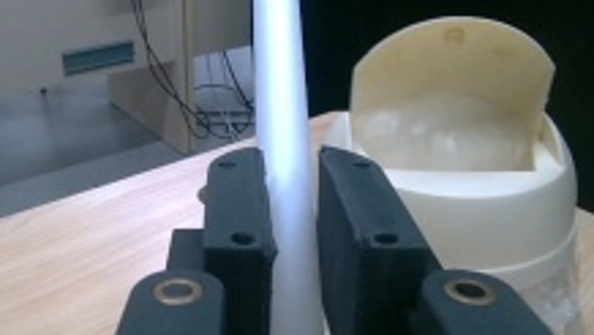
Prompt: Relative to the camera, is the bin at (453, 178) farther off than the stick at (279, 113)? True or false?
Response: true

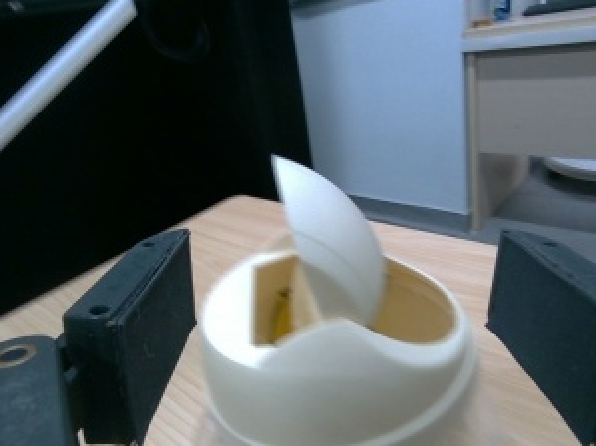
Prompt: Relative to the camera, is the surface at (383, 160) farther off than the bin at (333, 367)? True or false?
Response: true

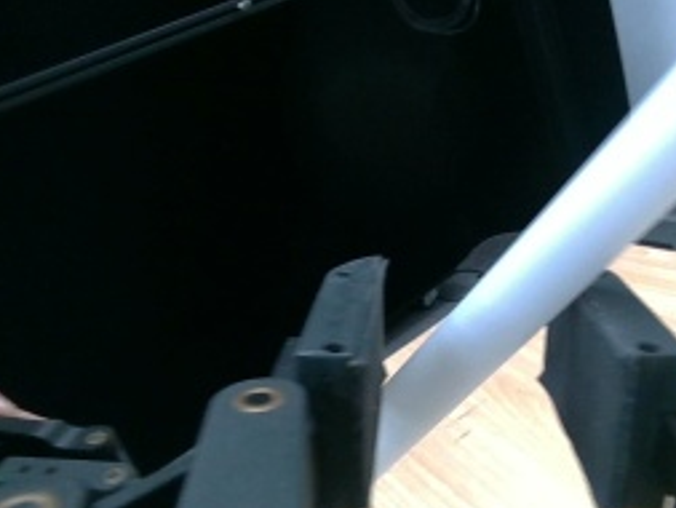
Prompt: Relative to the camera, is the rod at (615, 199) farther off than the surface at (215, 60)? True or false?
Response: false

